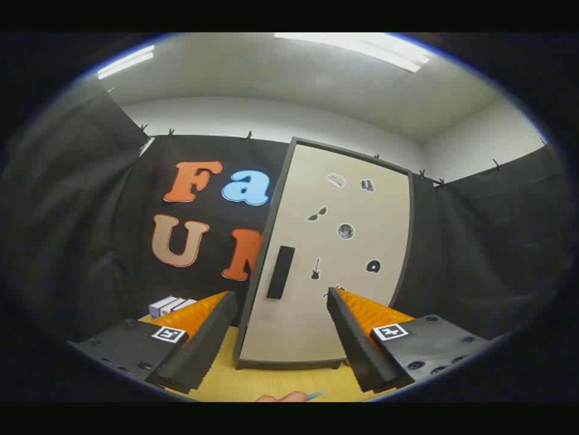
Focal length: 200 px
- Tell me the distance from the viewpoint to point (143, 170). Give it in mm.
- It's roughly 1021 mm from the lens.
- From the camera's point of view, is point (230, 254) or the cabinet door near (335, 254) farther away?
- Point (230, 254) is the more distant one.
- Taking depth into account, what's the distance between the cabinet door near (335, 254) and point (164, 184)? Give it in mm.
- 1068 mm
- How far is point (142, 270) from me, looking through this camera? Give it in mm.
- Close to 880 mm.
- Quick one: point (172, 165) nearer the lens than point (368, 187)?
- nope
- How far does point (164, 184) lie from the point of view of this shot? Give it in mm.
- It's 1017 mm away.
